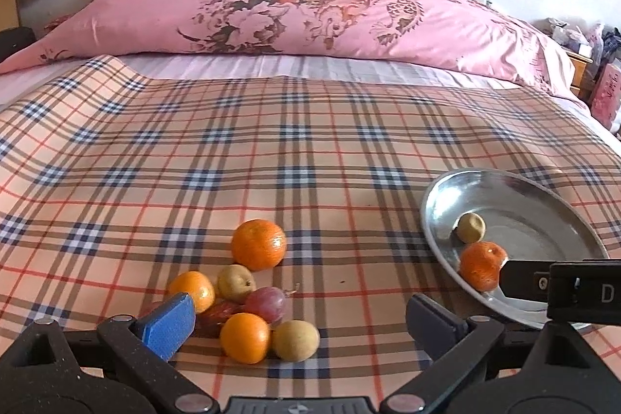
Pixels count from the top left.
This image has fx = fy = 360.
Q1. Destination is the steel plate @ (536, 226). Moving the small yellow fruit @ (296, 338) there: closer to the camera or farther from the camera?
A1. farther

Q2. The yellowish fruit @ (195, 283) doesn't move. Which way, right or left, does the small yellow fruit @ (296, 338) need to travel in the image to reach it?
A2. left

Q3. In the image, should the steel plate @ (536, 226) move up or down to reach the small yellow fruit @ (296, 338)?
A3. down

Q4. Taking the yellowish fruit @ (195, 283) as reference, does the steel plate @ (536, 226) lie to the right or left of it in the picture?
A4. right

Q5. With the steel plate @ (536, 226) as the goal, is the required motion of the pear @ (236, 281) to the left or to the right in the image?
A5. right

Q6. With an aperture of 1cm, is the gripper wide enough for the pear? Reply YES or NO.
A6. NO

